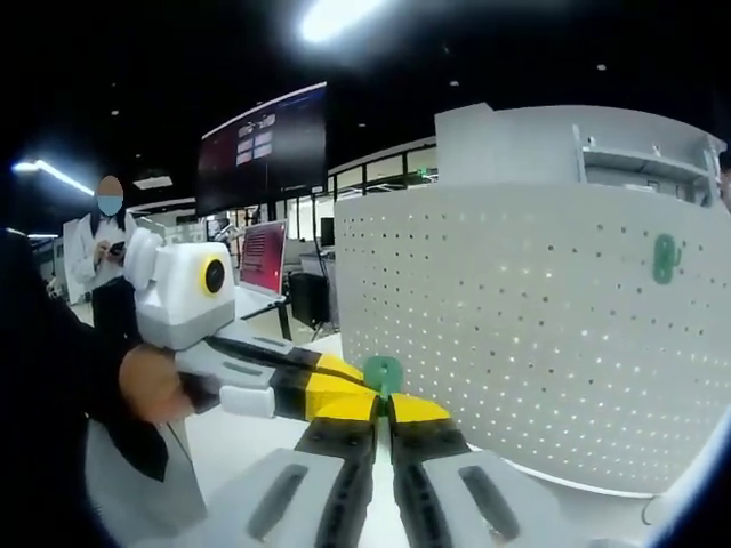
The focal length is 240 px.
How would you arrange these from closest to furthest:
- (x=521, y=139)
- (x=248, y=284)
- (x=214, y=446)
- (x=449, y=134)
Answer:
(x=214, y=446), (x=248, y=284), (x=521, y=139), (x=449, y=134)

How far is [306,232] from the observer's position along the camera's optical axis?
541.7 cm

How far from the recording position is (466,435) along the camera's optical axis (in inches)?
11.53

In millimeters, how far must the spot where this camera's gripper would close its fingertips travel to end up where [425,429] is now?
57

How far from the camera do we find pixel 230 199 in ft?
2.201

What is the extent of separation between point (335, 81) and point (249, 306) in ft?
8.400

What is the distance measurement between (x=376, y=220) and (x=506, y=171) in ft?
8.310

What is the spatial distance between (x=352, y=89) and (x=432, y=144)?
163.5cm

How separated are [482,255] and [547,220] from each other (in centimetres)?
8.4

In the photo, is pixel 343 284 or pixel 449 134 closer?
pixel 343 284

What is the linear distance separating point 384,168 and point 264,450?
456.6cm

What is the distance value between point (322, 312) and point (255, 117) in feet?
7.569

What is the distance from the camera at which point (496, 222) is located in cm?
22.8

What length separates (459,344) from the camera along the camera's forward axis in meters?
0.288

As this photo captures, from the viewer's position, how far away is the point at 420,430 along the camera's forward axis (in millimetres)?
71

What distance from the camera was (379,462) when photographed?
28.0cm

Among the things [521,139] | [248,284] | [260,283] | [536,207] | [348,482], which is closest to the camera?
[348,482]

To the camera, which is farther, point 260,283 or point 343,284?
point 260,283

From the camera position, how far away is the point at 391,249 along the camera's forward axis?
0.350 m

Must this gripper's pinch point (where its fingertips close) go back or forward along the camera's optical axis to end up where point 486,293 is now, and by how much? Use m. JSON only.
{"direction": "forward", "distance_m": 0.125}

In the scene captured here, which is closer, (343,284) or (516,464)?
(516,464)

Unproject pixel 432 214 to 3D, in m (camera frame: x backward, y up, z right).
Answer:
(-0.287, 0.082, 0.066)

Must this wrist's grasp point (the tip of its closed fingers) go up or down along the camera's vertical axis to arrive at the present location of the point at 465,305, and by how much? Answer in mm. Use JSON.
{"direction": "up", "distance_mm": 25}

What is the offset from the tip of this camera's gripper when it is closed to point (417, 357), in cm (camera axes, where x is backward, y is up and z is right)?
(-21.9, -6.1, 4.7)

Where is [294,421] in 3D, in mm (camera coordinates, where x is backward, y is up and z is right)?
(-359, -253, -151)

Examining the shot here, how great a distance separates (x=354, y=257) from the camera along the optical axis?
42.0 centimetres

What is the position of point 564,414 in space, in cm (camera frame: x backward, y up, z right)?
(-18.3, -15.5, 21.4)
